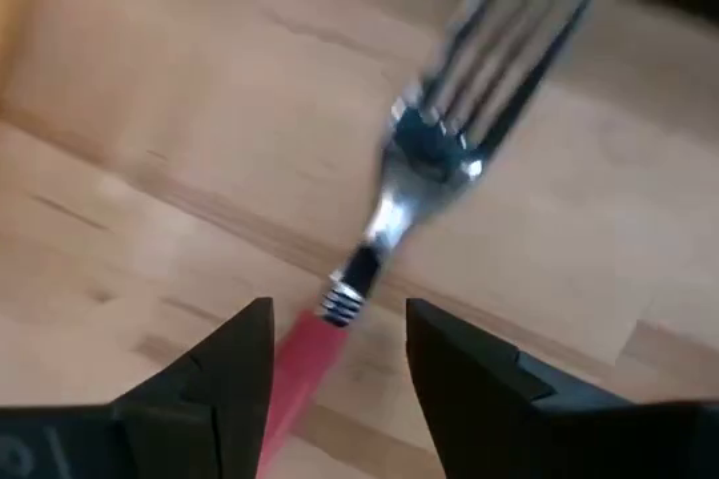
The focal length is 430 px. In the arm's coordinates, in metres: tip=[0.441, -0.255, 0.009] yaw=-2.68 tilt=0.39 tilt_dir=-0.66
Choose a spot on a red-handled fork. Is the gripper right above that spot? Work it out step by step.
Red-handled fork: at (309, 357)
Going straight down, the gripper lands at: (347, 308)
Offset right in the picture ≈ -0.010 m
Offset up in the picture ≈ -0.013 m
Picture right, in the arm's axes = (cos(yaw), sin(yaw)) = (cos(-2.68), sin(-2.68)) = (-0.895, -0.445)
Picture up, in the arm's axes = (-sin(yaw), cos(yaw)) = (0.445, -0.895)
Move = offset right × picture right + offset up × picture up = -0.010 × (-0.895, -0.445) + (-0.013) × (0.445, -0.895) = (0.003, 0.016) m
Goal = tip + move = (0.441, -0.255) + (0.003, 0.016) = (0.444, -0.239) m
Length of the move = √(0.003² + 0.016²) = 0.016 m
Lined up (within 0.02 m)? 0.016 < 0.02, so yes
